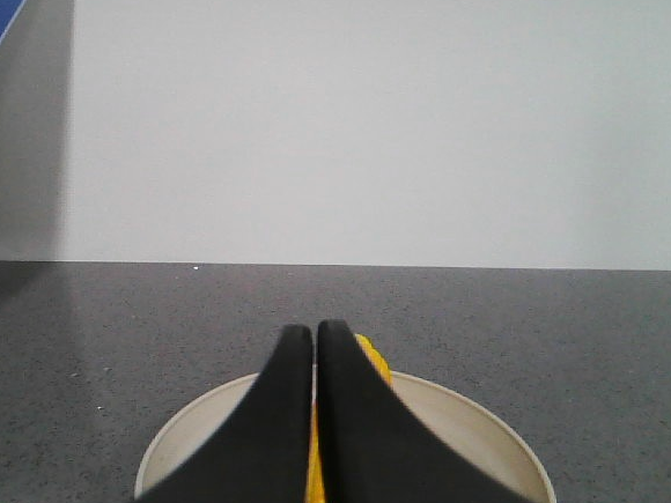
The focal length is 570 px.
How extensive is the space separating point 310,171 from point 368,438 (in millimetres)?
586

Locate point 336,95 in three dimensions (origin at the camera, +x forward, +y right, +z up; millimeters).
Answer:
(628, 0, 173)

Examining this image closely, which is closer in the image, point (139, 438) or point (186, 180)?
point (139, 438)

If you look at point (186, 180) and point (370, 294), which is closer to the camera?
point (370, 294)

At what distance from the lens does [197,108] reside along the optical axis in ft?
2.031

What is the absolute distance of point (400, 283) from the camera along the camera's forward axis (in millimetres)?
626

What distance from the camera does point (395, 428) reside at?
80 millimetres

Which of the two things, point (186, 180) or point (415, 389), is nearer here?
point (415, 389)

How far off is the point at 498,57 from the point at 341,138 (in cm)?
19.2

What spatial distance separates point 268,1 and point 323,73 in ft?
0.308

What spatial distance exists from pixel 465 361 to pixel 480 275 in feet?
0.700

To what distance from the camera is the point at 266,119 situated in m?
0.629

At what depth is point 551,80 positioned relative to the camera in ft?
2.102

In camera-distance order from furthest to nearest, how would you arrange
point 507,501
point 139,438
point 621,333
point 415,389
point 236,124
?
point 236,124
point 621,333
point 415,389
point 139,438
point 507,501

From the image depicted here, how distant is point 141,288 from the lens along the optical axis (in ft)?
1.887

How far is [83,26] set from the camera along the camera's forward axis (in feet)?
1.921

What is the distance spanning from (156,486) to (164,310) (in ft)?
1.598

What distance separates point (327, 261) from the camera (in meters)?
0.680

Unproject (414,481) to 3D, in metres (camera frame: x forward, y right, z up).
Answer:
(0.067, 0.009, -0.026)

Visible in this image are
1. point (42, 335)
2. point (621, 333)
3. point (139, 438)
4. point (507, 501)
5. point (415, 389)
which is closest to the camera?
point (507, 501)

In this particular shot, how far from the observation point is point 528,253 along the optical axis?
699 mm

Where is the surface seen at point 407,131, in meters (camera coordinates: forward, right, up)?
(0.646, 0.081, 0.136)

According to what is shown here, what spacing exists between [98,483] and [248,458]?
0.279 m
